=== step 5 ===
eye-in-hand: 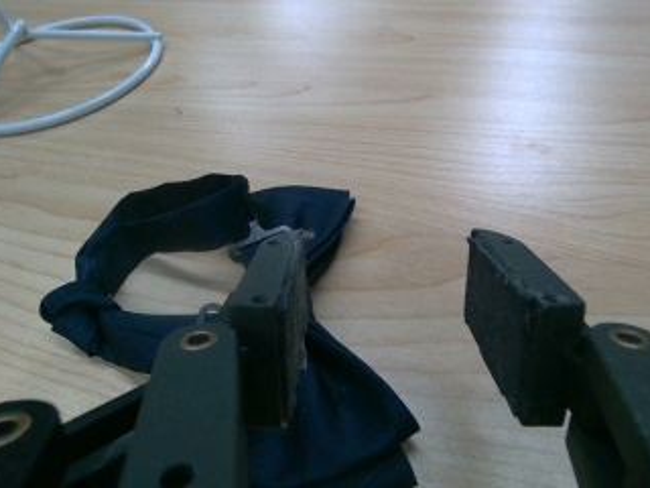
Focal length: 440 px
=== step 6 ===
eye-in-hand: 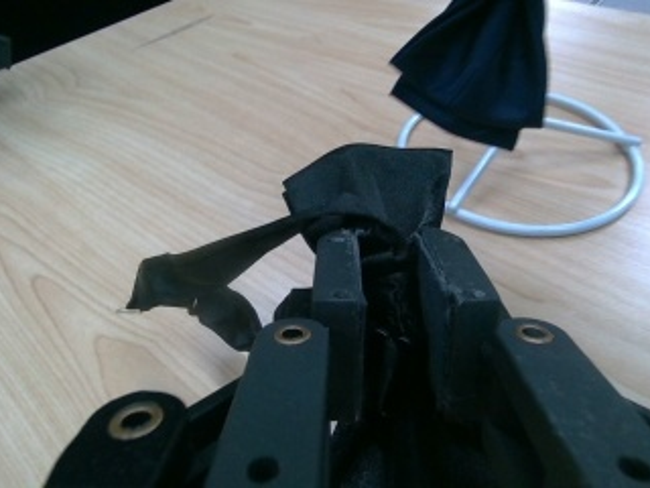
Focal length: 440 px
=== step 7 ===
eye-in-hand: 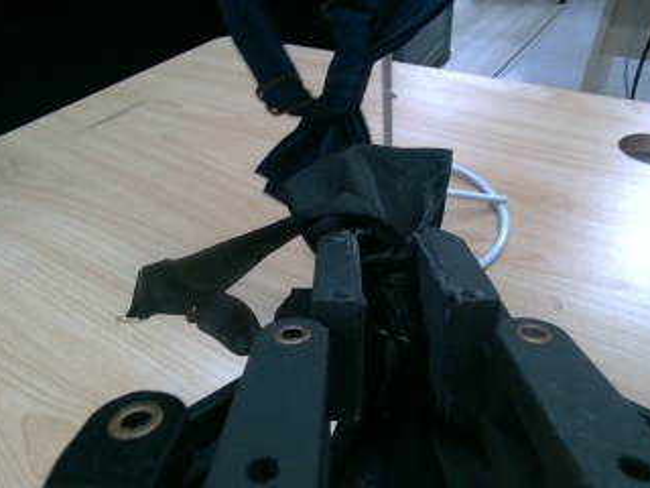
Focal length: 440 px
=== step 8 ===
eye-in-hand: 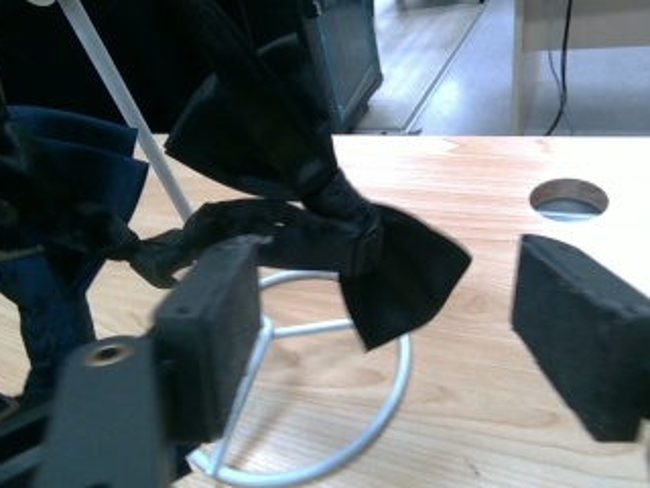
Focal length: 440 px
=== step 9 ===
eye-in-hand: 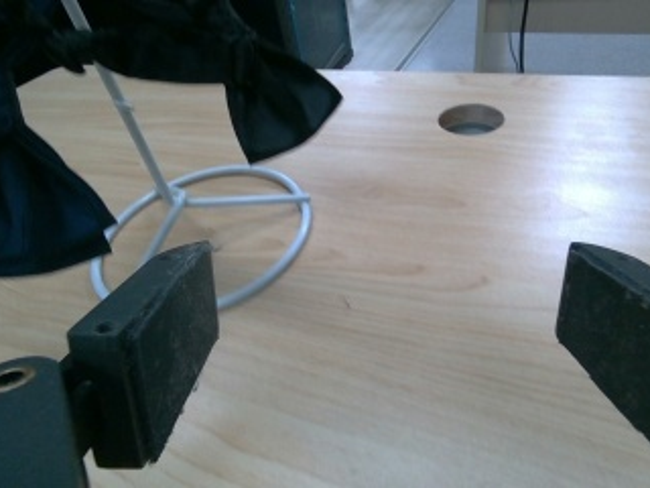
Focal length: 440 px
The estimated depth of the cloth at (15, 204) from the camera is 16.0 cm.
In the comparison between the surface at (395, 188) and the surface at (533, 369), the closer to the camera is the surface at (533, 369).
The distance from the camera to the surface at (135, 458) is 7.0 cm.
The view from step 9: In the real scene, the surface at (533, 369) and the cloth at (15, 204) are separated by 20.7 cm, point to point.
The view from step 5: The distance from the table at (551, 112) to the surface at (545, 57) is 5.2 cm.
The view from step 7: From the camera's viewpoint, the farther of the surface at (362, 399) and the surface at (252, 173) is the surface at (252, 173).
